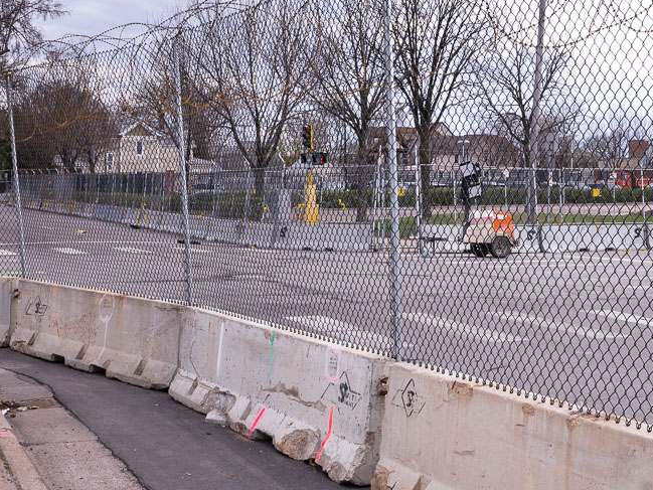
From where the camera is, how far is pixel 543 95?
18.0ft

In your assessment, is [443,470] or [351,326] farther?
[351,326]

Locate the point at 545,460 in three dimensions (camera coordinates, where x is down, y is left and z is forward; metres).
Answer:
(1.08, -1.10, 5.28)

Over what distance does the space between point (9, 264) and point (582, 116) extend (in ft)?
36.5

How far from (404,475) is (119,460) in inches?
97.5

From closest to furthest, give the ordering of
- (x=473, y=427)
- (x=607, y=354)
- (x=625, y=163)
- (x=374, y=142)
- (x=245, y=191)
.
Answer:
(x=625, y=163) → (x=473, y=427) → (x=374, y=142) → (x=245, y=191) → (x=607, y=354)

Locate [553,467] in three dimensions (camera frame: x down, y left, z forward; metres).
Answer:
(1.10, -1.13, 5.22)

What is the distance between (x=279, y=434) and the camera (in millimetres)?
7919

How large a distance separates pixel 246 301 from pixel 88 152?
422 centimetres

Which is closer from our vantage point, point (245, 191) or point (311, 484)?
point (311, 484)

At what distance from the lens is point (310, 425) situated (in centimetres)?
763

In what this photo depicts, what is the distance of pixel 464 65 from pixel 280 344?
2.92 m

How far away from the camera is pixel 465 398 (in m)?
5.96

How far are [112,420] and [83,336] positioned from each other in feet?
9.40

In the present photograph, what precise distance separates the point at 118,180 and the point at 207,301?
8.63 ft

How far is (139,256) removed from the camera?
1153 centimetres

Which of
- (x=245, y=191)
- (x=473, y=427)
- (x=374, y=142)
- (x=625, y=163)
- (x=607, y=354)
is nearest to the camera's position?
(x=625, y=163)

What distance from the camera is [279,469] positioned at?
7.49m

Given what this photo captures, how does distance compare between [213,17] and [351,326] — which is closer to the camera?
[351,326]

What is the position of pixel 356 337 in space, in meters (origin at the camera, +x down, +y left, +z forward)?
(0.68, -0.22, 7.81)

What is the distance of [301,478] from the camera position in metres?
7.25

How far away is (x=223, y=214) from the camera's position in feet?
31.2

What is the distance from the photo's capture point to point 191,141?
33.0 feet
